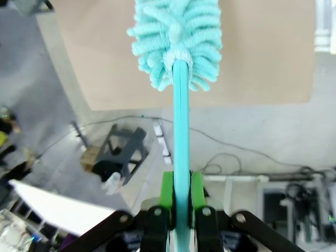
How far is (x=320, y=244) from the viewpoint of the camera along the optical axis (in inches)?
42.09

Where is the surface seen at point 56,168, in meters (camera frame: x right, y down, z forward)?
(-1.588, 0.606, 2.799)

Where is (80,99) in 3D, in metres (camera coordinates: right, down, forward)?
(-0.790, -0.235, 1.848)

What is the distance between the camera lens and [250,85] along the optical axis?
1.482ft

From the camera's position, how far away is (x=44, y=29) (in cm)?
145.7

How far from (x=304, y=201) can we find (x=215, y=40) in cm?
180.3

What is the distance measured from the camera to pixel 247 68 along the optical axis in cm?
43.2

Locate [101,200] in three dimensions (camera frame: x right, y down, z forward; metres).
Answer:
(-0.966, 1.086, 2.948)

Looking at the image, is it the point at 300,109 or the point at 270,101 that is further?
the point at 300,109

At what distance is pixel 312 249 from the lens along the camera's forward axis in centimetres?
106.9

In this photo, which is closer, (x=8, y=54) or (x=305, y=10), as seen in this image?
(x=305, y=10)

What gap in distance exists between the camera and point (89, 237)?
86 millimetres

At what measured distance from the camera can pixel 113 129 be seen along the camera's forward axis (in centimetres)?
193.3

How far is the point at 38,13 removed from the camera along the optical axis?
1.065 meters

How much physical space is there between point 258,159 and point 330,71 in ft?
2.996

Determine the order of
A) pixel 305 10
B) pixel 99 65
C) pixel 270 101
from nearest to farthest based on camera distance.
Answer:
pixel 305 10, pixel 270 101, pixel 99 65

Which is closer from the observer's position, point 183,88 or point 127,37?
point 183,88

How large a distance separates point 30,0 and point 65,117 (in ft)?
4.298

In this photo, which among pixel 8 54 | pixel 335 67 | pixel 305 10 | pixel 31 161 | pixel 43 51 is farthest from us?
pixel 31 161

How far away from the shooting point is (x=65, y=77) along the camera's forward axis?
1724 mm

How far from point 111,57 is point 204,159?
149.9 cm

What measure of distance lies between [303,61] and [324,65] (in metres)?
1.006

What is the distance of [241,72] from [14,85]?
2466mm
